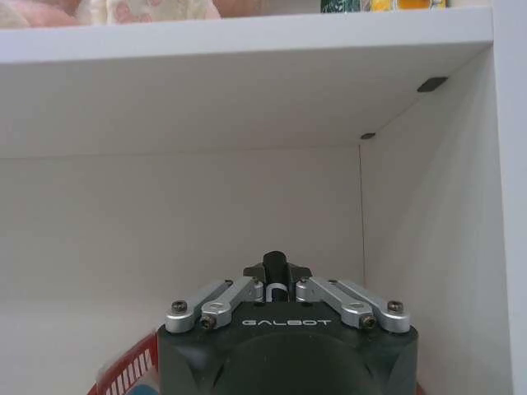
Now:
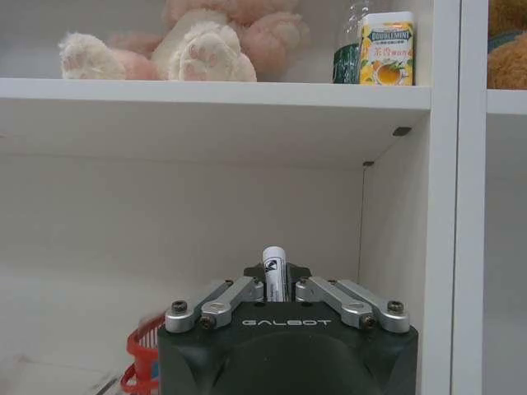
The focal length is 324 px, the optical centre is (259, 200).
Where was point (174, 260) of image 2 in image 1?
[141, 276]
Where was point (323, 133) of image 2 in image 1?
[323, 97]
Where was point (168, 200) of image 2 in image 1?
[126, 203]
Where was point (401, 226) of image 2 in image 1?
[440, 214]
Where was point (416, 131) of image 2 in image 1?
[457, 79]
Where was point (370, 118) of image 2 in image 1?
[397, 66]
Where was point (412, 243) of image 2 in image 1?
[467, 238]
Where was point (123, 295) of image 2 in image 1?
[82, 325]
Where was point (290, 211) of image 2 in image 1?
[277, 202]
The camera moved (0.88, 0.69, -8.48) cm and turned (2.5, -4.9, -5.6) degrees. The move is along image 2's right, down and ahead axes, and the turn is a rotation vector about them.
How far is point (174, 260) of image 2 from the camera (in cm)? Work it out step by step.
In image 1: (141, 276)
Lens distortion: small
With the camera's turn undone = (141, 276) rotated by (-2.5, 4.9, 5.6) degrees = (163, 278)
Shift in y = 278 - 260 = 18 px
Pixels from centre = 278 - 200 = 78 px
Depth = (focal length × move down - pixels from centre × move ahead) / shift = (324 × 0.69 - 78 × (-8.48)) / 18 = (223.56 - (-661.44)) / 18 = 885 / 18 = 49.2 cm
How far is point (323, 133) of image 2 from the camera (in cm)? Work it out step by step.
In image 1: (323, 97)
Lens distortion: small
With the camera's turn undone = (323, 97) rotated by (-2.5, 4.9, 5.6) degrees = (361, 118)
Shift in x = 361 - 323 = 38 px
Pixels from centre = 361 - 259 = 102 px
Depth = (focal length × move right - pixels from centre × move ahead) / shift = (324 × 0.88 - 102 × (-8.48)) / 38 = (285.12 - (-864.96)) / 38 = 1150.08 / 38 = 30.3 cm
